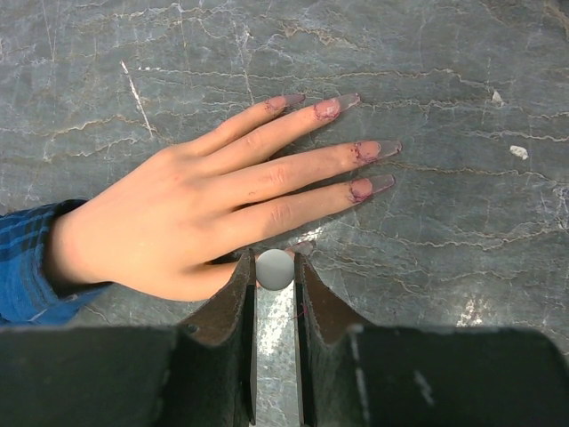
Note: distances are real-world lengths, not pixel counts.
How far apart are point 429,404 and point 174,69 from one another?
24.6cm

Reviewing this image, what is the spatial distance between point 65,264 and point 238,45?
0.165 meters

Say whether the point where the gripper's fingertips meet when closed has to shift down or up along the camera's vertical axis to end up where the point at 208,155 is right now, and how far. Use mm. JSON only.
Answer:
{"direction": "up", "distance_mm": 53}

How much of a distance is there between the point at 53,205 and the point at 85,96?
0.100 metres

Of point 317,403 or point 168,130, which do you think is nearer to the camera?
point 317,403

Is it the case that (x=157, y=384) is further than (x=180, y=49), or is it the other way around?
(x=180, y=49)

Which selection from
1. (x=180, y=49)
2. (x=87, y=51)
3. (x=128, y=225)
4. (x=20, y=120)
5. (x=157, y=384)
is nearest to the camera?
(x=157, y=384)

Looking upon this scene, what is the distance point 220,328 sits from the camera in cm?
7.5

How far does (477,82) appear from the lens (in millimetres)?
163

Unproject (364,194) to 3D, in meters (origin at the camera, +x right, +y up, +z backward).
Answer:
(0.040, 0.010, -0.171)

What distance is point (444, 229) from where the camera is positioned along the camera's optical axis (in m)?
0.165

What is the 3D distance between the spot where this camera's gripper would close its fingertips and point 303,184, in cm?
4.5

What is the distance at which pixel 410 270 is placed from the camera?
0.558 ft

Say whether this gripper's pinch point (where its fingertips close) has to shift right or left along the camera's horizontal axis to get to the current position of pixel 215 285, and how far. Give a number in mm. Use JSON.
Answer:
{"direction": "left", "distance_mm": 34}

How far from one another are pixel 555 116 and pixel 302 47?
0.423 ft

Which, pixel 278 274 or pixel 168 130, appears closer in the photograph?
pixel 278 274

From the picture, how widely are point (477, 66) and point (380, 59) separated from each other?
46 mm

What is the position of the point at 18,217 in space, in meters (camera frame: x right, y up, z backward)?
(-0.165, -0.002, -0.215)

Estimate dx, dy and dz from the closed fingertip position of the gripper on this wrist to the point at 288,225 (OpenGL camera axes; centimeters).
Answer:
(0.5, 1.5, -2.5)

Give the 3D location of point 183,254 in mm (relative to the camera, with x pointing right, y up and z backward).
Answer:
(-51, -21, -180)

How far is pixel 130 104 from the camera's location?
24.5 cm

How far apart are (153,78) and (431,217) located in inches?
7.87

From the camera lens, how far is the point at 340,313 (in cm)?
8.5

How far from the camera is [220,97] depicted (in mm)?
217

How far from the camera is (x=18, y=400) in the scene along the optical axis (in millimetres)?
31

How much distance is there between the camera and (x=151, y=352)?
0.034 metres

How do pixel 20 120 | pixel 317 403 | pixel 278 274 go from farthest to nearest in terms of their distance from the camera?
1. pixel 20 120
2. pixel 278 274
3. pixel 317 403
